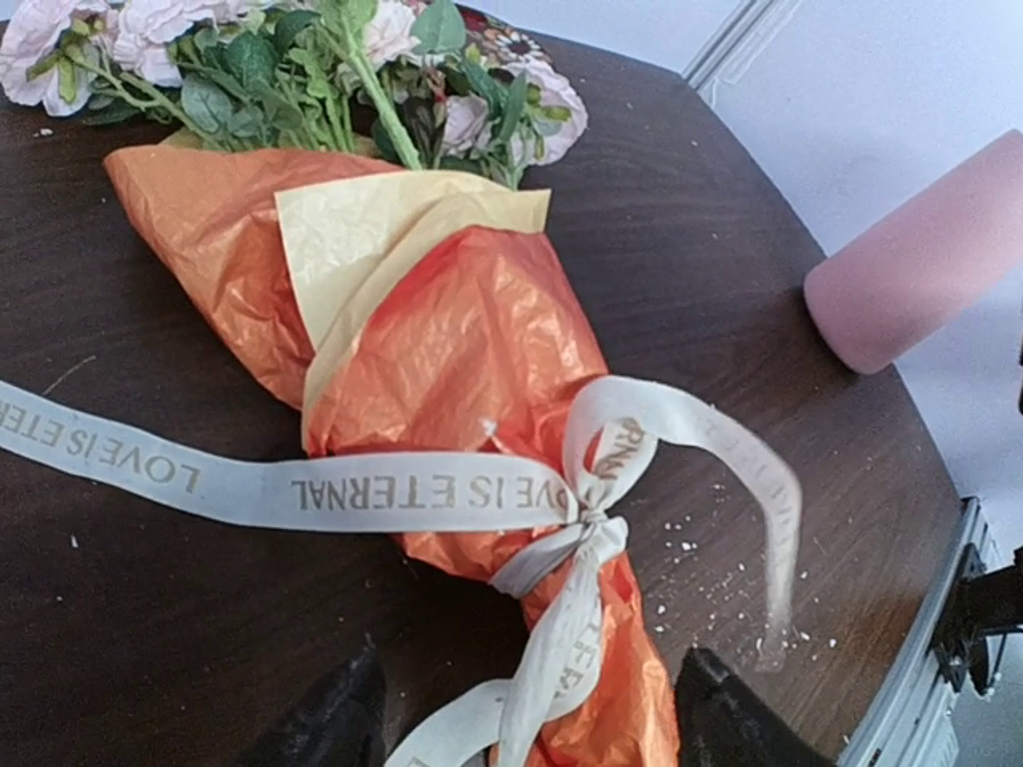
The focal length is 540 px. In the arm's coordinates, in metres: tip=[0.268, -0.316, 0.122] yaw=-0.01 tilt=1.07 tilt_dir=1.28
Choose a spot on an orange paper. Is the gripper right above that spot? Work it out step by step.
Orange paper: pixel (481, 339)
Going straight down, the gripper lands at: (394, 686)
Offset right in the picture ≈ -0.001 m
Offset up in the picture ≈ 0.107 m
Picture right, in the arm's axes = (cos(yaw), sin(yaw)) = (cos(-0.01), sin(-0.01)) = (1.000, -0.010)
Picture up, in the arm's axes = (-sin(yaw), cos(yaw)) = (0.010, 1.000)
Move = offset right · picture right + offset up · picture up = -0.001 · (1.000, -0.010) + 0.107 · (0.010, 1.000) = (0.000, 0.107) m
Goal = tip + move = (0.268, -0.316) + (0.000, 0.107) = (0.268, -0.209) m
Length of the move = √(0.000² + 0.107²) = 0.107 m
Lined up (within 0.02 m)? 0.107 ≥ 0.02, so no
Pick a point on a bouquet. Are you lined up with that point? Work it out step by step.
Bouquet: pixel (258, 80)
Going straight down, the gripper lands at: (394, 686)
Offset right in the picture ≈ -0.126 m
Offset up in the picture ≈ 0.236 m
Picture right, in the arm's axes = (cos(yaw), sin(yaw)) = (cos(-0.01), sin(-0.01)) = (1.000, -0.010)
Picture up, in the arm's axes = (-sin(yaw), cos(yaw)) = (0.010, 1.000)
Move = offset right · picture right + offset up · picture up = -0.126 · (1.000, -0.010) + 0.236 · (0.010, 1.000) = (-0.124, 0.237) m
Goal = tip + move = (0.268, -0.316) + (-0.124, 0.237) = (0.144, -0.079) m
Length of the move = √((-0.124)² + 0.237²) = 0.267 m
Lined up (within 0.02 m)? 0.267 ≥ 0.02, so no
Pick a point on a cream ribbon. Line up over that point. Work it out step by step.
Cream ribbon: pixel (392, 491)
Going straight down, the gripper lands at: (394, 686)
Offset right in the picture ≈ -0.019 m
Offset up in the picture ≈ 0.057 m
Picture right, in the arm's axes = (cos(yaw), sin(yaw)) = (cos(-0.01), sin(-0.01)) = (1.000, -0.010)
Picture up, in the arm's axes = (-sin(yaw), cos(yaw)) = (0.010, 1.000)
Move = offset right · picture right + offset up · picture up = -0.019 · (1.000, -0.010) + 0.057 · (0.010, 1.000) = (-0.018, 0.057) m
Goal = tip + move = (0.268, -0.316) + (-0.018, 0.057) = (0.250, -0.259) m
Length of the move = √((-0.018)² + 0.057²) = 0.060 m
Lined up to begin with (within 0.02 m)? 0.060 ≥ 0.02, so no
